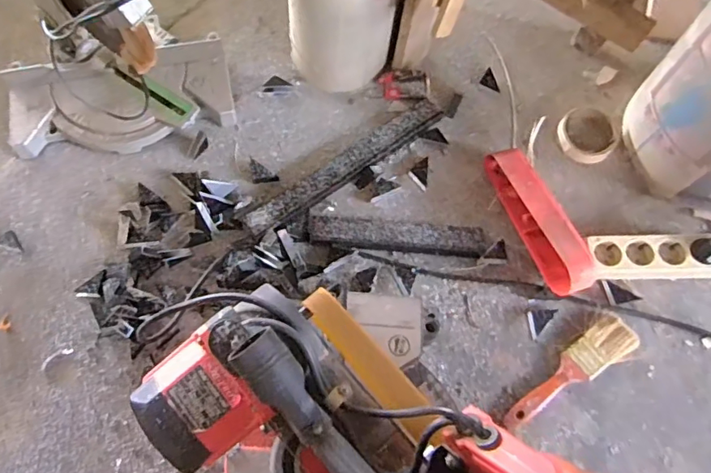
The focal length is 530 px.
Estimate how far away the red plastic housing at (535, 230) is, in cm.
77.8
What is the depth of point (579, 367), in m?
0.708
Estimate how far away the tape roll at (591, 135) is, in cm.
85.3
